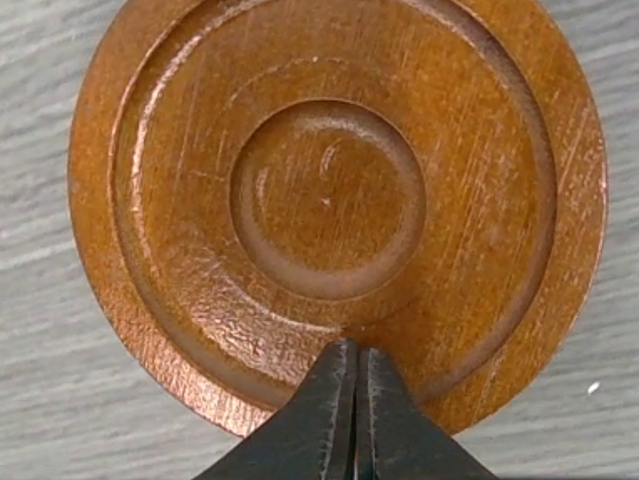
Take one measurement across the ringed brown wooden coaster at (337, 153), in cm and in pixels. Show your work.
Real size ≈ 10.3 cm
Edges: (69, 172), (604, 167)
Size in the image = √((604 - 69)² + (172 - 167)²) = 535 px
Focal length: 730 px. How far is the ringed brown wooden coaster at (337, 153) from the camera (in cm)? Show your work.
Depth = focal length · real size / size in the image = 730 · 10.3 / 535 = 14.1 cm
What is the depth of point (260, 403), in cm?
14.6
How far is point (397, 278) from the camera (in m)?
0.14
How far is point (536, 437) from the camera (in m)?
0.16
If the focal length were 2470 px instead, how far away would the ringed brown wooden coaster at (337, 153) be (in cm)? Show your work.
Depth = focal length · real size / size in the image = 2470 · 10.3 / 535 = 47.6 cm
